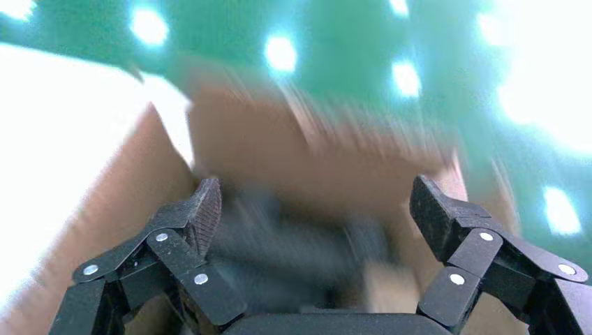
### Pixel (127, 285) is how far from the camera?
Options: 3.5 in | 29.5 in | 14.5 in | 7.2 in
3.5 in

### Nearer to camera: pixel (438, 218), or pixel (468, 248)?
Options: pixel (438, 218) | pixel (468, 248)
pixel (468, 248)

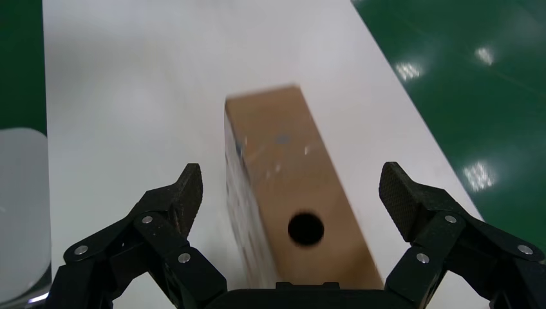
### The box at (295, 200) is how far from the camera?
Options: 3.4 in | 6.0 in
6.0 in

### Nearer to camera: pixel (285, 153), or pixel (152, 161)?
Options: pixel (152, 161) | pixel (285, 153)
pixel (285, 153)

